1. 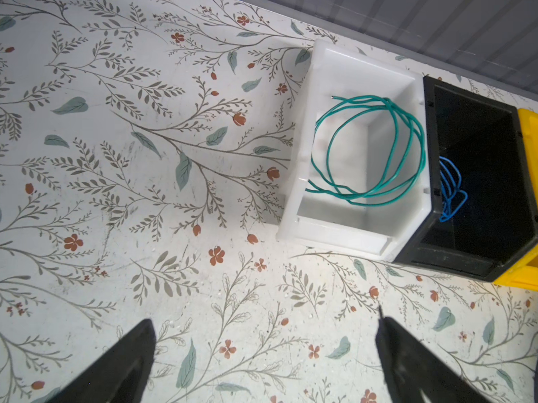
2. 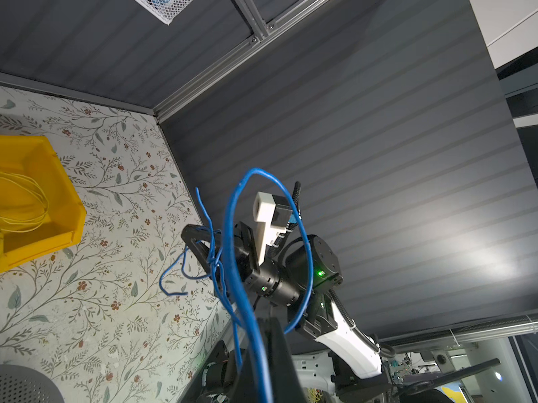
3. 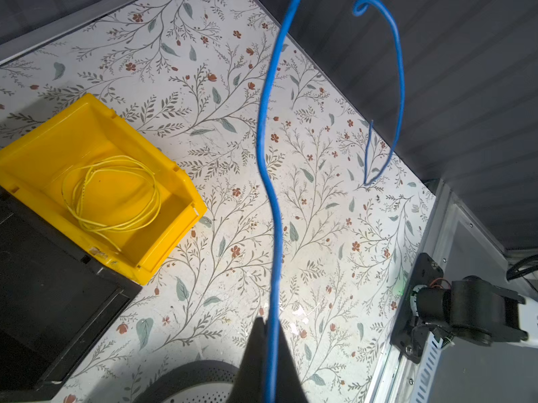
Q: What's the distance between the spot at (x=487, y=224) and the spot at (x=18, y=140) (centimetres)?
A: 93.0 cm
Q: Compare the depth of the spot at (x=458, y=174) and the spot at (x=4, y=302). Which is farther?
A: the spot at (x=458, y=174)
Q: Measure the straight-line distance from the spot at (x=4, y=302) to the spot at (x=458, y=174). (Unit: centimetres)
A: 83.8 cm
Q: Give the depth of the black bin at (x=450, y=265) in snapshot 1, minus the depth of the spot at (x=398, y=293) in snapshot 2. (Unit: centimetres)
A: -49.5 cm
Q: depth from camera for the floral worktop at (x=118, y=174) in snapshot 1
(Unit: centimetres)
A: 22.6 cm
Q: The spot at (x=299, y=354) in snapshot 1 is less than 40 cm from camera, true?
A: yes
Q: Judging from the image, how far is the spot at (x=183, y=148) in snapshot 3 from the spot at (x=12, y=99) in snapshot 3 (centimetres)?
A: 21.4 cm
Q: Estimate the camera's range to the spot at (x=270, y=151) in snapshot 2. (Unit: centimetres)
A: 76.7 cm
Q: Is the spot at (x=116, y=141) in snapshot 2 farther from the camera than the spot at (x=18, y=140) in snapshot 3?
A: yes
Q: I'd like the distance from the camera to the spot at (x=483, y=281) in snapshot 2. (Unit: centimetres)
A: 66.2 cm
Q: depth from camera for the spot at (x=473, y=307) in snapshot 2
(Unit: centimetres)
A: 68.1 cm
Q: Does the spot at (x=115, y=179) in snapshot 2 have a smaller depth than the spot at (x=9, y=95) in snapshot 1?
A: no
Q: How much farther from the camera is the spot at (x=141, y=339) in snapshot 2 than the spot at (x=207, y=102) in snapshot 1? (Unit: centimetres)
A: 22.0 cm
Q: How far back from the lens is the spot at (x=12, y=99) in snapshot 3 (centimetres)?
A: 28.9 cm
